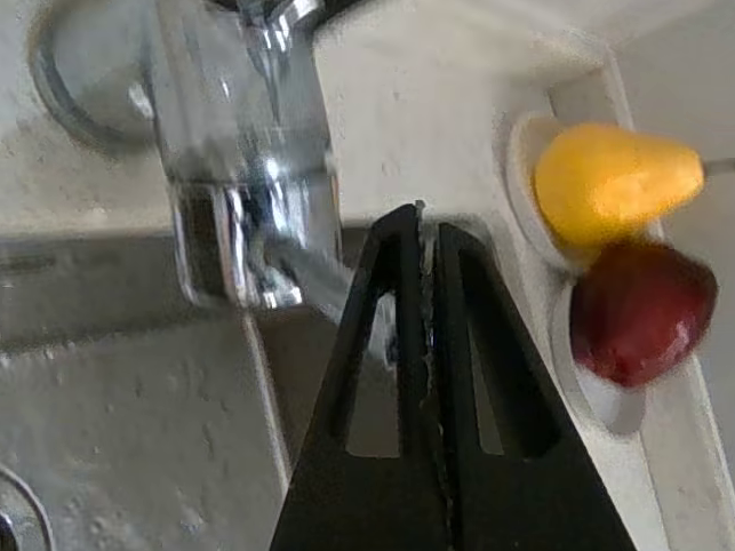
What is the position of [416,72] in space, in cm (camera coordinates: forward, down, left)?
(39.6, -10.8, -2.6)

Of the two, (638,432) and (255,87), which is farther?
(638,432)

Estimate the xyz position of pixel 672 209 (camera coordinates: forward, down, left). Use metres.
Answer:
(0.493, -0.043, -0.200)

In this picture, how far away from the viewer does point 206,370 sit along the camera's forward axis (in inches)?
19.97

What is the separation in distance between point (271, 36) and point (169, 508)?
1.156 ft

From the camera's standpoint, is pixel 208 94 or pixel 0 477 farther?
pixel 0 477

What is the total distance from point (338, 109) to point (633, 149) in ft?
0.673

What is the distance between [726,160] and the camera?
1.550ft

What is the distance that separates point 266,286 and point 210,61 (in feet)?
0.200

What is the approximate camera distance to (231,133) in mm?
190

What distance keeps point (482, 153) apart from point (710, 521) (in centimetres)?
27.1

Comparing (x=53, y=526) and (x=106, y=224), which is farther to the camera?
(x=53, y=526)

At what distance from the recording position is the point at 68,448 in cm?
42.4

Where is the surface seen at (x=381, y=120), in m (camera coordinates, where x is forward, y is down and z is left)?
(0.365, -0.076, -0.007)

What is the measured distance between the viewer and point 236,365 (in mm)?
529

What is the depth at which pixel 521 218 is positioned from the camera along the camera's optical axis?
44.1 cm

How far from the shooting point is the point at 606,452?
18.16 inches

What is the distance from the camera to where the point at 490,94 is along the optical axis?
45.3 cm

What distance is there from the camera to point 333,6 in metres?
0.191

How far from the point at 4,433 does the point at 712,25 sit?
0.489 metres

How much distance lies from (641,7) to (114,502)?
0.433 meters
